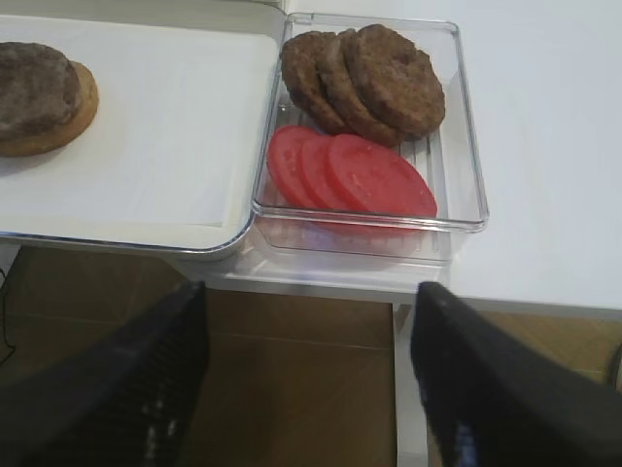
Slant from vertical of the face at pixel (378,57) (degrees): 56
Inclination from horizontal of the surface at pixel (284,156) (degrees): 25
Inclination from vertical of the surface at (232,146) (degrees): 89
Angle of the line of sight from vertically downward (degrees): 32
